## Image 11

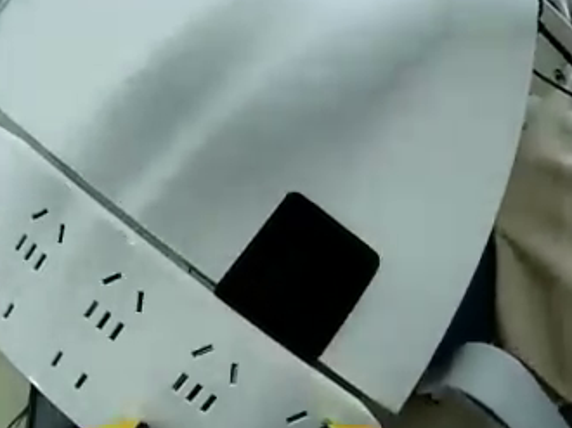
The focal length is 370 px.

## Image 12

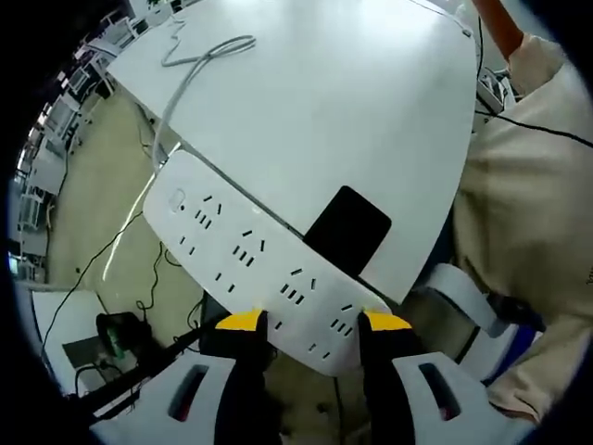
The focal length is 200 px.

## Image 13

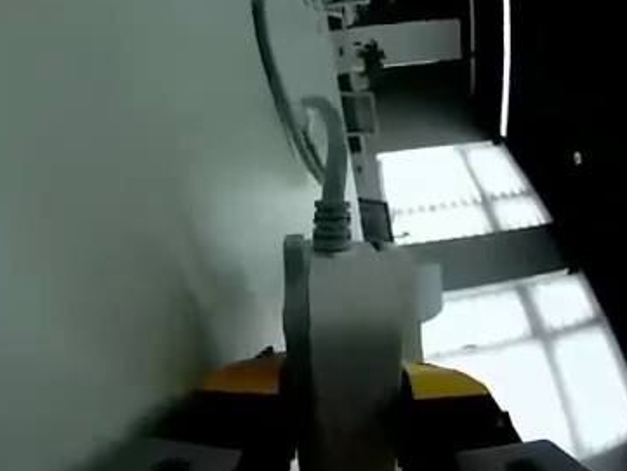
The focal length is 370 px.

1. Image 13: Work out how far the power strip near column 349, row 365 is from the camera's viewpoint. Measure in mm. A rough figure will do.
The camera is 92 mm from the power strip near column 349, row 365.
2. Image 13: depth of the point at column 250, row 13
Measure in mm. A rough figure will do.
That's 168 mm.
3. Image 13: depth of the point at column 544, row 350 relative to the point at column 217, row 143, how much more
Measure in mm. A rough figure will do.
It's 2258 mm deeper.
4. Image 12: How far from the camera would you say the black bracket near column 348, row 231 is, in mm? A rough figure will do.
Estimated at 142 mm.
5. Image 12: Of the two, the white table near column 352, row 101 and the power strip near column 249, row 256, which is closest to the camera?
The power strip, by the look of it.
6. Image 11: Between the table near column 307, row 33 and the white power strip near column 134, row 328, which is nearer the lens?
The white power strip is closest.
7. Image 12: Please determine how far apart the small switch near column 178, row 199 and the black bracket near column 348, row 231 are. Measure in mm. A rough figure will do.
Estimated: 137 mm.
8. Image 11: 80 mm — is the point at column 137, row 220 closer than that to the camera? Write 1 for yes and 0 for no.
0
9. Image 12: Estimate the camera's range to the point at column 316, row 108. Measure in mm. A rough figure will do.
Depth: 163 mm.
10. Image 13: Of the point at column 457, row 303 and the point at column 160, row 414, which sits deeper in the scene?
That would be the point at column 457, row 303.
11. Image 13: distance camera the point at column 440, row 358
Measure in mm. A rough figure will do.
It's about 2619 mm away.
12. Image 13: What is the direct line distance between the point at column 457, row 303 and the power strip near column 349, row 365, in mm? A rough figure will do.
Just about 3128 mm.
